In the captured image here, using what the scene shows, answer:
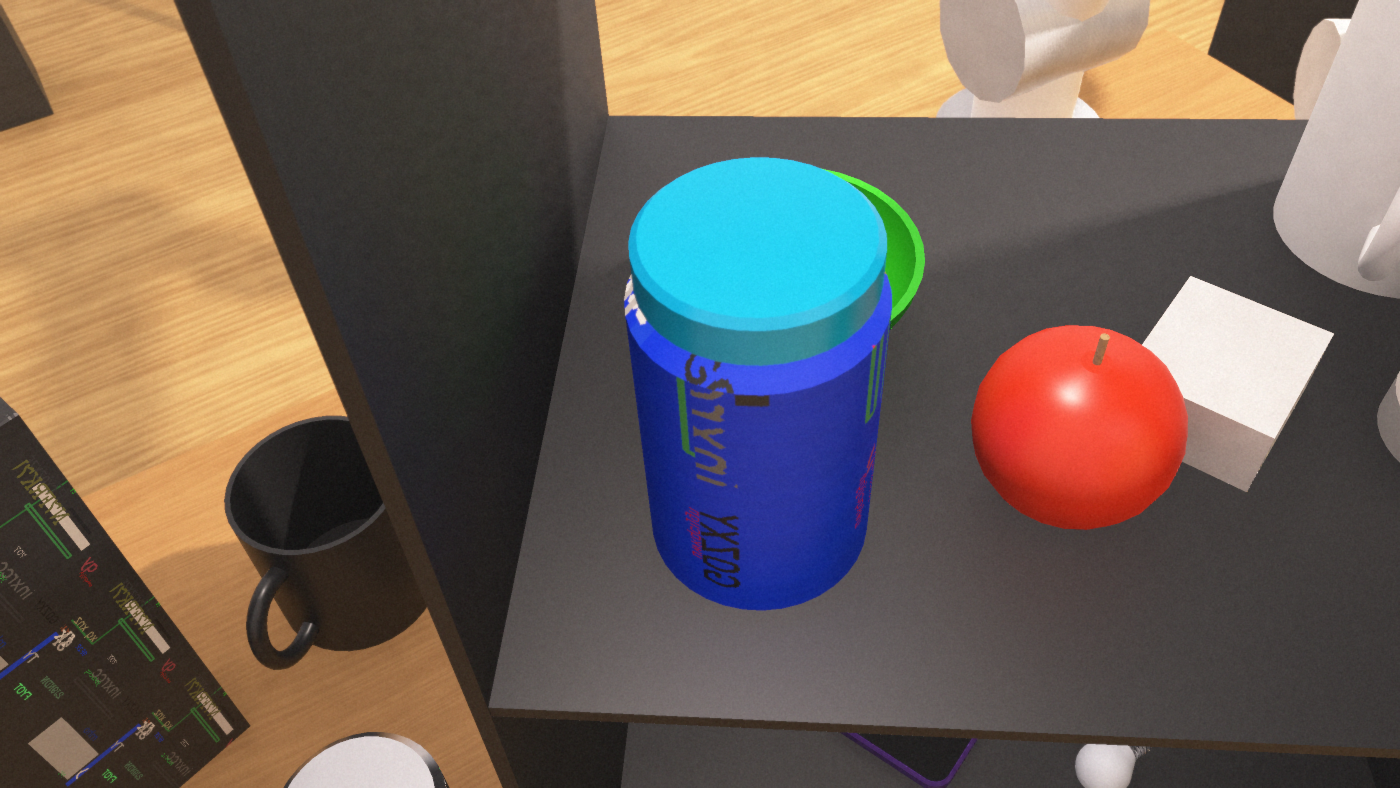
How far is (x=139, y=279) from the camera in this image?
1.835 metres

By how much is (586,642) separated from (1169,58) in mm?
879

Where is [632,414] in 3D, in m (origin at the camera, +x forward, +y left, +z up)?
(0.391, 0.023, -0.007)

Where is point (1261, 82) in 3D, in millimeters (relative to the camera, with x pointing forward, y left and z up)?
(1215, -586, 325)

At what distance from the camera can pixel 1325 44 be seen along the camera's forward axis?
2.276ft

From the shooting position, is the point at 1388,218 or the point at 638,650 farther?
the point at 1388,218

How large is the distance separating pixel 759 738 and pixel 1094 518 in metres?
0.325

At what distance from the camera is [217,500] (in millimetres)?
732

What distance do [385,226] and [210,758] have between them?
0.486 metres

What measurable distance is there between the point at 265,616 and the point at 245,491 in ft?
0.258

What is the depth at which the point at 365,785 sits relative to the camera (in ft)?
1.609

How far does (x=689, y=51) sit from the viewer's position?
86.44 inches

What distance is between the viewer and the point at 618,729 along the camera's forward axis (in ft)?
1.901

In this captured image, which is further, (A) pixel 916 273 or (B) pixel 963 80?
(B) pixel 963 80

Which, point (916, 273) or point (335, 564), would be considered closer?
point (916, 273)

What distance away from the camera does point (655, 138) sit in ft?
1.611

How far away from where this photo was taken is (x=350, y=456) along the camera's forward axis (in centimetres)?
66.7
